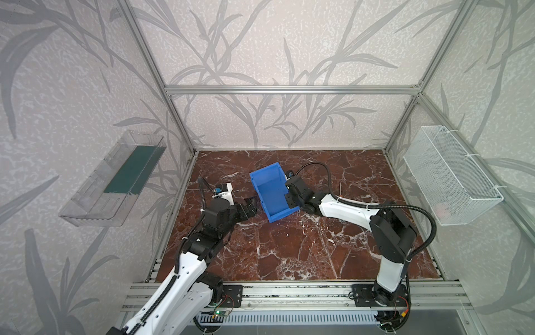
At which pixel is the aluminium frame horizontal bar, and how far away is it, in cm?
(400, 90), 95.6 cm
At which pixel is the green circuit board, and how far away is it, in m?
(222, 313), 0.715 m
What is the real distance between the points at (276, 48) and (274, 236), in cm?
79.9
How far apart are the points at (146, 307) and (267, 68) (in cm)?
90.5
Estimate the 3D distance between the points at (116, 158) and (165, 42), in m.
0.493
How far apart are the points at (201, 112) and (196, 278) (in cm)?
82.2
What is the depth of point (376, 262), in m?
0.835
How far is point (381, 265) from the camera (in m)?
0.597
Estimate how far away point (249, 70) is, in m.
0.914
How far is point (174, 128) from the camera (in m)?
1.095
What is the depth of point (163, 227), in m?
0.978
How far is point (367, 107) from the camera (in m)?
1.075
